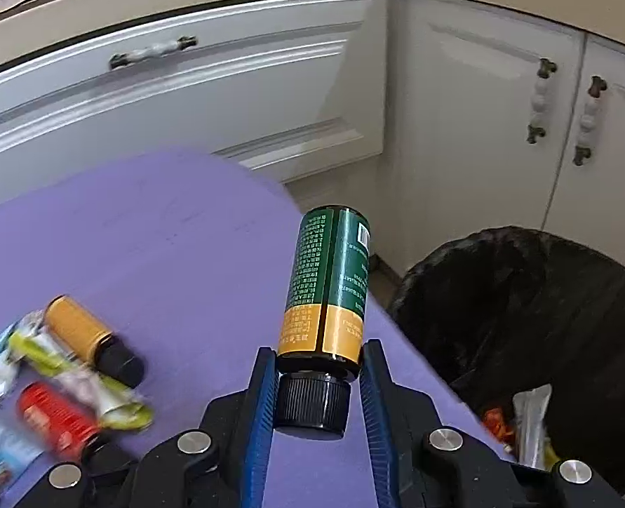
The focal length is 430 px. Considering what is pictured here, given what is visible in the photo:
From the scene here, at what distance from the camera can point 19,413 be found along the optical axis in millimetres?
159

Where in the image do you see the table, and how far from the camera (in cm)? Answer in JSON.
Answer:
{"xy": [172, 231], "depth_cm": 29.0}

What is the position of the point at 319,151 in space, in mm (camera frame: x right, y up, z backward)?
(12, 179, -737)

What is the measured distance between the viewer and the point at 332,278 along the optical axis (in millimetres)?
122

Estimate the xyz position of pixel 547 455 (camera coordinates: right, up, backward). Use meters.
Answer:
(0.220, -0.190, -0.328)

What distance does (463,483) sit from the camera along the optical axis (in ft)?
0.207

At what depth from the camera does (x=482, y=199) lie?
2.171 feet

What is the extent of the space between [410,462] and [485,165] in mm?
633

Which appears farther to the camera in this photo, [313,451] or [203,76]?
[203,76]

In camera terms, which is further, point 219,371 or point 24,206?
point 24,206

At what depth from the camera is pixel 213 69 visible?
22.02 inches

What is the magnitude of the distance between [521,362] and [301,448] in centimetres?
31.5

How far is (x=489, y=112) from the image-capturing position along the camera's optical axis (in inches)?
22.72

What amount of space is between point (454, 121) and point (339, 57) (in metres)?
0.213

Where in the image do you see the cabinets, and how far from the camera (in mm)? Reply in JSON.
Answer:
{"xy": [487, 119], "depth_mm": 586}

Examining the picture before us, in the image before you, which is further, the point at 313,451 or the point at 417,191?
the point at 417,191

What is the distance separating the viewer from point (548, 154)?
512mm

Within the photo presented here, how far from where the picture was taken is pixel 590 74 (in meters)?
0.404

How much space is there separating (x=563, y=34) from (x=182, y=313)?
1.697 feet
